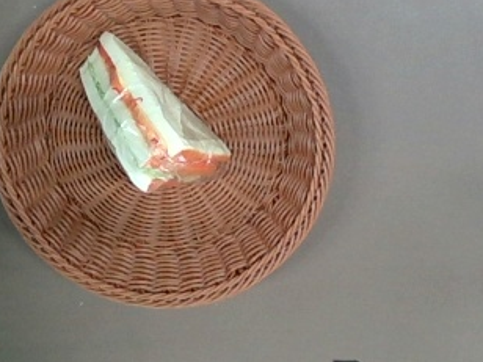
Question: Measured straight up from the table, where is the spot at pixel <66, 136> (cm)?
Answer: 1.5 centimetres

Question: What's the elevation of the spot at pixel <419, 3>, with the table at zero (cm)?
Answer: 0.0 centimetres

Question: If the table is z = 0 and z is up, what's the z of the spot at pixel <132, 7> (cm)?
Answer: 3.3 centimetres

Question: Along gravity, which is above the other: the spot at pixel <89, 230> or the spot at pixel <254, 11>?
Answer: the spot at pixel <254, 11>

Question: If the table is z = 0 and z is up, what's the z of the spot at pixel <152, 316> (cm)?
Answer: 0.0 centimetres

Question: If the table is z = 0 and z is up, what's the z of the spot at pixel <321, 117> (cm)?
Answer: 5.6 centimetres

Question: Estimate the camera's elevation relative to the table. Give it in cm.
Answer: 55.7 centimetres

